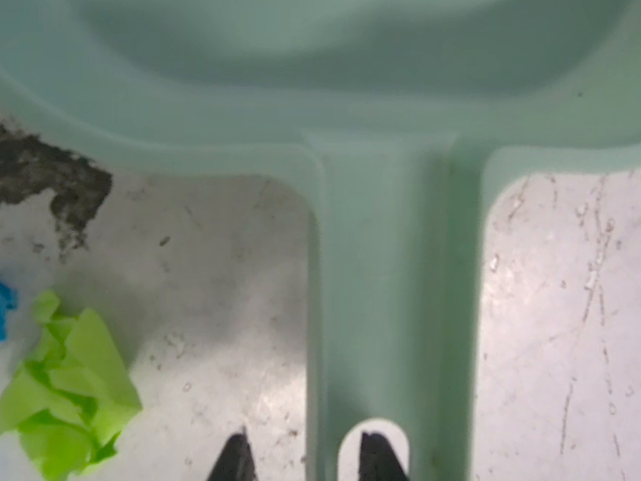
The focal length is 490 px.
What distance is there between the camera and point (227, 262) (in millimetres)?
110

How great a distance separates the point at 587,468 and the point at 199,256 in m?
0.121

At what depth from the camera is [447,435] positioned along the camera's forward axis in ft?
0.283

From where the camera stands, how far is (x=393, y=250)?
0.077 metres

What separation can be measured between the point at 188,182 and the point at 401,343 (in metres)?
0.053

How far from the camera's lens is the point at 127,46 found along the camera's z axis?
3.53 inches

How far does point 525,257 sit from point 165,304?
0.278 feet

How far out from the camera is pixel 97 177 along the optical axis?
9.9 centimetres

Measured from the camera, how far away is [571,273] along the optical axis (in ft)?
0.409

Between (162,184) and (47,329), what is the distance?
0.120ft

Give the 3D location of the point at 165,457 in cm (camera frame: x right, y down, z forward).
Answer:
(-3.7, 4.8, 12.4)

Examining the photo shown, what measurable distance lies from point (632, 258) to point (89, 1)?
0.441ft

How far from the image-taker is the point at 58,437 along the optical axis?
105 mm

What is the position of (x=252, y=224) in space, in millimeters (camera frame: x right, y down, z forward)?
(-15, -4, 108)

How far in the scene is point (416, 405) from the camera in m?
0.086

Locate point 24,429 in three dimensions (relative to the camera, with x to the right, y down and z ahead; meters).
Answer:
(-0.060, 0.035, 0.103)

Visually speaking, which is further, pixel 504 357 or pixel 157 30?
pixel 504 357

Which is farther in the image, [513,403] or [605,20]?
[513,403]

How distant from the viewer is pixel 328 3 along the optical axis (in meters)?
0.093

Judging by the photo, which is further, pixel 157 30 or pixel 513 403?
pixel 513 403

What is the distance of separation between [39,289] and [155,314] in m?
0.024
